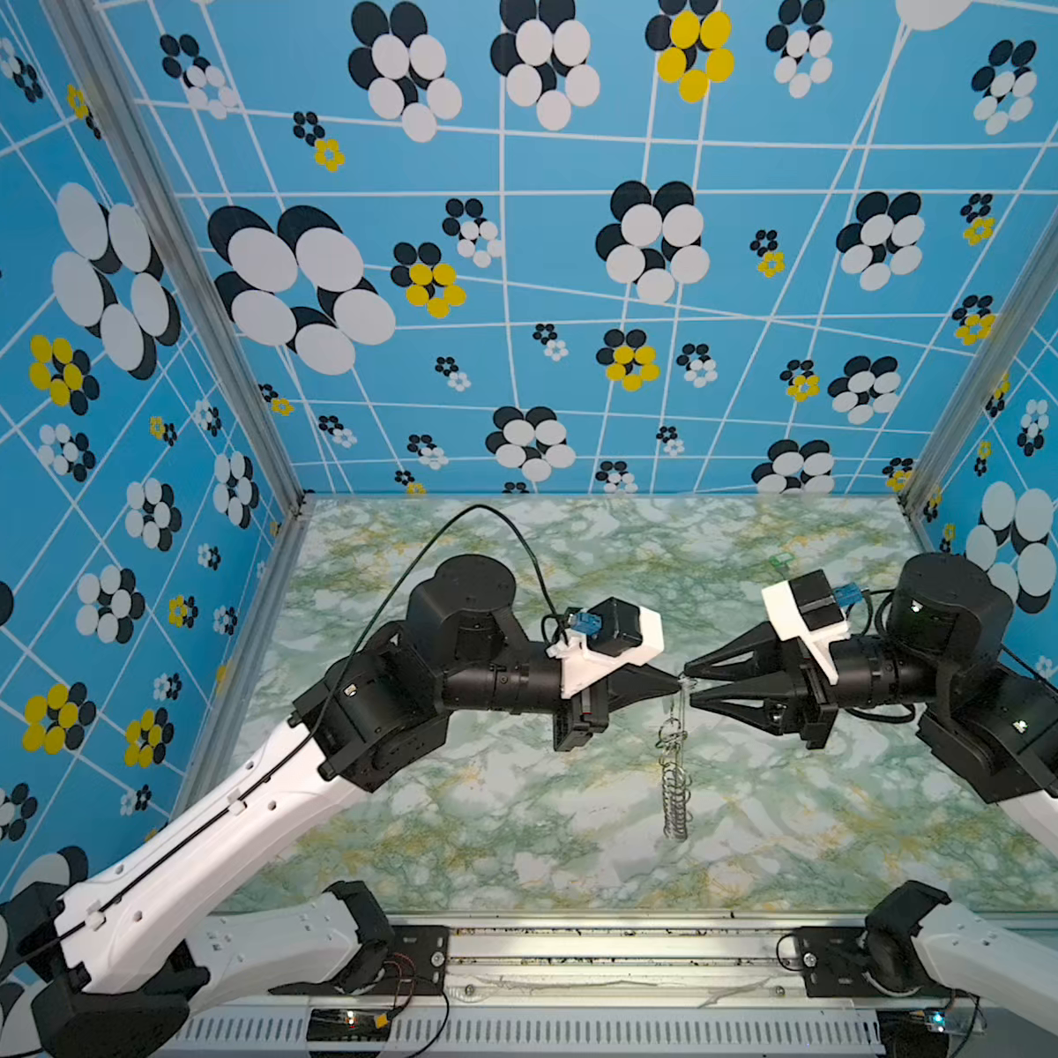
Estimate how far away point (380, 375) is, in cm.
106.1
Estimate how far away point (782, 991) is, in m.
0.732
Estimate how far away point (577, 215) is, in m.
0.878
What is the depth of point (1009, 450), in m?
1.007
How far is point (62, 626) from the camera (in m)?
0.710
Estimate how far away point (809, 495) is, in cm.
123.7
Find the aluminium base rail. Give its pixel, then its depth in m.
(707, 992), 0.733 m
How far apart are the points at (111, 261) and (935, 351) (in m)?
1.157
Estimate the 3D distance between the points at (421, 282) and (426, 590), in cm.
67.6
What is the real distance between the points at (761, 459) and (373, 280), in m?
0.725
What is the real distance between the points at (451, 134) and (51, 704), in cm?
80.2
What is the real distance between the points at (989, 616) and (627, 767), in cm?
56.7
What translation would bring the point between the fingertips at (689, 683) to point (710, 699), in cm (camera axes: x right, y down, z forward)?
1.3, 0.9, -1.7
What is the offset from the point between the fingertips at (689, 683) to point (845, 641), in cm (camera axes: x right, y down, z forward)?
12.0, -3.7, -1.9
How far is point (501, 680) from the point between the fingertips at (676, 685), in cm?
15.2
